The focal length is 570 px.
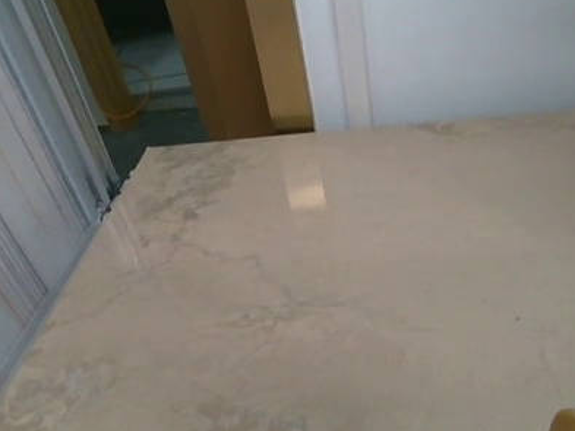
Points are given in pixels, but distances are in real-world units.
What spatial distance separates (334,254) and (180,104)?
2195mm

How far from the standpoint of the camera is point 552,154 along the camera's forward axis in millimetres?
509

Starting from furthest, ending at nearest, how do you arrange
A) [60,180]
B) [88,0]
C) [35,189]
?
[88,0] > [60,180] > [35,189]

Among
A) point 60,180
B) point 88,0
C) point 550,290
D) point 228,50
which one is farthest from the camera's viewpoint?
point 88,0

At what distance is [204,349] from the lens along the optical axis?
0.399m

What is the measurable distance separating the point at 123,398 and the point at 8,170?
0.253m

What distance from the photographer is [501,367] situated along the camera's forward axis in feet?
1.146

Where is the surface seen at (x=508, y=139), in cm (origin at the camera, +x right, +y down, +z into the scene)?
(20.1, -6.9, 53.7)

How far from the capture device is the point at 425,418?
33.1 centimetres

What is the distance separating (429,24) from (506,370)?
34.4 centimetres

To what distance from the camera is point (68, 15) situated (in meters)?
2.142

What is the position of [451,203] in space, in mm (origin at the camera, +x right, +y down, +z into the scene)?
(134, -9, 480)

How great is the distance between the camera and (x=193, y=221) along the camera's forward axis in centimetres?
52.3

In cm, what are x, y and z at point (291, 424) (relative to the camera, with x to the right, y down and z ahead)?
(0.2, 12.6, 34.1)

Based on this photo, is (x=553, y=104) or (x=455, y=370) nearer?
(x=455, y=370)

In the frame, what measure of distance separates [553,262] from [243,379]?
9.08 inches

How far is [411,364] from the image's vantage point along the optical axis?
361 millimetres

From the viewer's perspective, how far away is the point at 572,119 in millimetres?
546

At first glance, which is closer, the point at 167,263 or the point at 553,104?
the point at 167,263

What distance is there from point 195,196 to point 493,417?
33.7 cm

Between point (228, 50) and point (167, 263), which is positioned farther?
point (228, 50)

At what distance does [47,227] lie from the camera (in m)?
0.558

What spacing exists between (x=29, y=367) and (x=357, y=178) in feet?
1.049
